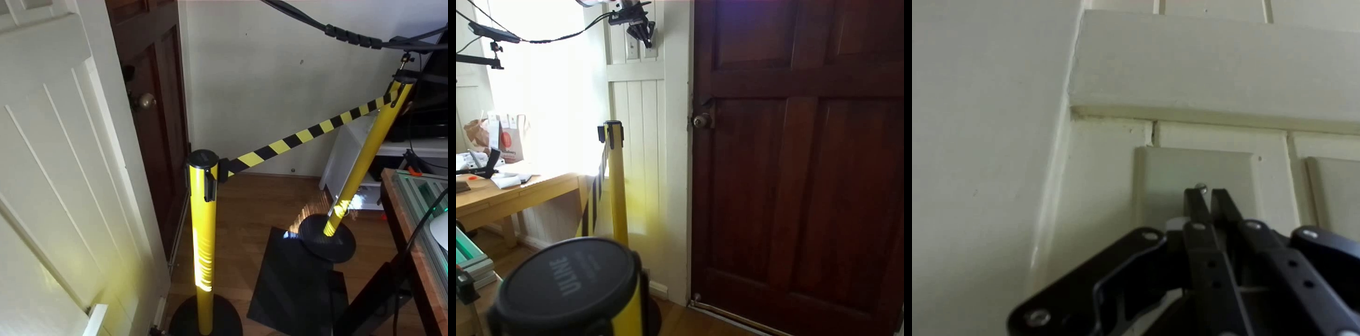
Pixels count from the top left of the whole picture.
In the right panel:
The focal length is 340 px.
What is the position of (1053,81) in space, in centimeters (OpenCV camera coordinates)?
(-4.6, -4.9, 19.4)

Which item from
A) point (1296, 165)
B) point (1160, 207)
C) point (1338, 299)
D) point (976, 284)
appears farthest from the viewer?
point (1296, 165)

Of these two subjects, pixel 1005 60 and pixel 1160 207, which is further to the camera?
pixel 1005 60

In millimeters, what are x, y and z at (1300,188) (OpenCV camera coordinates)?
(93, 12, 191)

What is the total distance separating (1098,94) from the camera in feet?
0.63

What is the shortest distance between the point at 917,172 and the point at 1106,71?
4.32 inches

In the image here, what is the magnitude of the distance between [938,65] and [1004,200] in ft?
0.31

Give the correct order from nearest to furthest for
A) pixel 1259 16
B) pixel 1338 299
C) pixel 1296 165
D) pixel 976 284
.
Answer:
1. pixel 1338 299
2. pixel 976 284
3. pixel 1296 165
4. pixel 1259 16

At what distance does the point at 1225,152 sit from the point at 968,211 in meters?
0.14

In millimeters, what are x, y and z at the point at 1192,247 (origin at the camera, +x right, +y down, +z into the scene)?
(18, 25, 109)

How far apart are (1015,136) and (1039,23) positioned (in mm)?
82

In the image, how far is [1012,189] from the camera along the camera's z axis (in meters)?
0.16

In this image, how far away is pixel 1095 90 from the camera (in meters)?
0.19

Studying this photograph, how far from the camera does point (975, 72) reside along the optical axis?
0.635 ft

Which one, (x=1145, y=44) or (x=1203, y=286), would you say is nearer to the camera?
(x=1203, y=286)

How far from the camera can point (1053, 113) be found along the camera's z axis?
0.602ft

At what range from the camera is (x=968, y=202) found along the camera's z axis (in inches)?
6.26

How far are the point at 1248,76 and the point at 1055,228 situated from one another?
142 millimetres

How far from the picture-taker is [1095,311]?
3.46 inches

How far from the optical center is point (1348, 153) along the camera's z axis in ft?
0.67

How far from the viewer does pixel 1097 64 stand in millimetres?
202

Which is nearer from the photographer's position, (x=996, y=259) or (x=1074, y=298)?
(x=1074, y=298)

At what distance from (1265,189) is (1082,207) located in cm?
10.1
